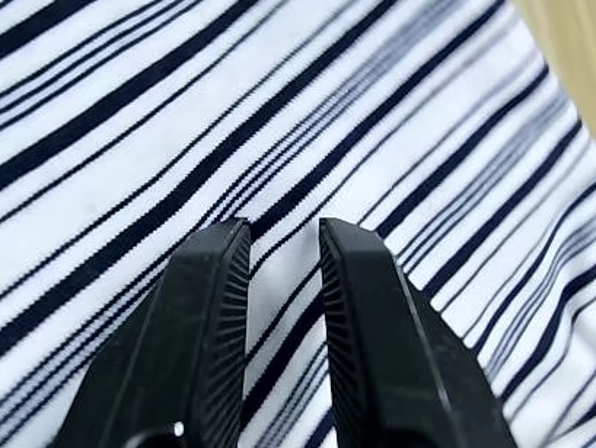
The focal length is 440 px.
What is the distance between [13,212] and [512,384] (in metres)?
0.134

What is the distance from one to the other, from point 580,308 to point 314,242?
0.089 meters

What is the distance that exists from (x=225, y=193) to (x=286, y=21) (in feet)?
0.165

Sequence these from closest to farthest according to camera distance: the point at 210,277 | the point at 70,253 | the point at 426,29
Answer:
the point at 210,277
the point at 70,253
the point at 426,29

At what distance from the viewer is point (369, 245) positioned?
0.079 m

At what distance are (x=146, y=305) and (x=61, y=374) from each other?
3.7cm

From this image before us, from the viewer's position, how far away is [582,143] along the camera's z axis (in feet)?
0.482

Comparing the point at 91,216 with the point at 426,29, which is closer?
the point at 91,216

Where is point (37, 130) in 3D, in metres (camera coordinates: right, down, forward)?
(-0.055, -0.020, 0.092)

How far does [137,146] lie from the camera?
100mm

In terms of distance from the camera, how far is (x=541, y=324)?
134 millimetres

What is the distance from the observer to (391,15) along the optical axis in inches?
4.99

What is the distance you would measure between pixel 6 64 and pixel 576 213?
0.531 ft

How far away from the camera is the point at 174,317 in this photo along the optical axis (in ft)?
0.210

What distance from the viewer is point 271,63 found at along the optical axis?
0.374ft

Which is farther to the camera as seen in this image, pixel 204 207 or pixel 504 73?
pixel 504 73

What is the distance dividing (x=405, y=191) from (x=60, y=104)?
0.290ft

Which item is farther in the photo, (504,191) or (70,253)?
(504,191)

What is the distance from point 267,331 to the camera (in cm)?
10.7

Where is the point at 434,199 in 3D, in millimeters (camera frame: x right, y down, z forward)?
(39, -7, 126)

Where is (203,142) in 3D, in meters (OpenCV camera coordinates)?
(-0.023, -0.020, 0.106)

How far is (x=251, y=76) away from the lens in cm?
11.2

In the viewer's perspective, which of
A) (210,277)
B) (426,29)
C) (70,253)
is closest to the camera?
(210,277)
